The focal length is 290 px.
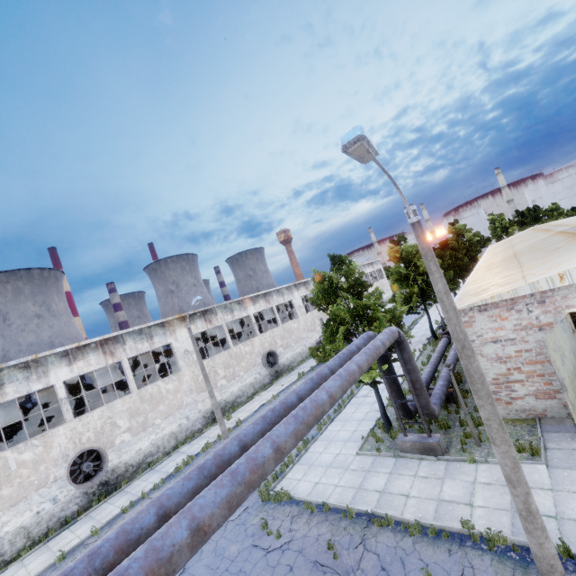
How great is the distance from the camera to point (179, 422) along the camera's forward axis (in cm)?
2333

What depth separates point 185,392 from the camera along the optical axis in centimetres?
2444

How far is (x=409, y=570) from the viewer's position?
25.1ft

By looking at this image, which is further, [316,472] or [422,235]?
[316,472]

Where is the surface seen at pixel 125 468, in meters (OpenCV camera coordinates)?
(-11.16, 12.39, 19.78)

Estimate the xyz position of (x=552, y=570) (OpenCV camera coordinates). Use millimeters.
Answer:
(5797, 6192, 6320)

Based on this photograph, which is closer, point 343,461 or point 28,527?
point 343,461

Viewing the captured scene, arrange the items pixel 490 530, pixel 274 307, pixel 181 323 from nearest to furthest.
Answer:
pixel 490 530 < pixel 181 323 < pixel 274 307

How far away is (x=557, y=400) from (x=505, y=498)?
499 cm

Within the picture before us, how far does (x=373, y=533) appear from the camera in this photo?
9.15m

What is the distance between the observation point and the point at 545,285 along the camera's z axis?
1057 cm

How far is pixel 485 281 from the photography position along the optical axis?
52.1ft

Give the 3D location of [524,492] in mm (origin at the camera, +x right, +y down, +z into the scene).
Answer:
(5249, 4549, 6398)

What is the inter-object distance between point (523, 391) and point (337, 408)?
10.2m

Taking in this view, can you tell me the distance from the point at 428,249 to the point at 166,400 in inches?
911

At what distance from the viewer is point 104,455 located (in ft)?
61.1

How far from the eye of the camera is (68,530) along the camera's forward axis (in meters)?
16.1

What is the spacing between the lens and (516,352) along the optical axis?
38.2 ft

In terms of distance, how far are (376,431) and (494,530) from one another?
288 inches

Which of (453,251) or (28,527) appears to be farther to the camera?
(453,251)

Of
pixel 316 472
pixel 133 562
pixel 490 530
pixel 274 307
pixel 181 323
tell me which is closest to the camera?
pixel 133 562

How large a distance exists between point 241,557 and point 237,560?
6.5 inches

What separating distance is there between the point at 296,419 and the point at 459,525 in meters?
6.61
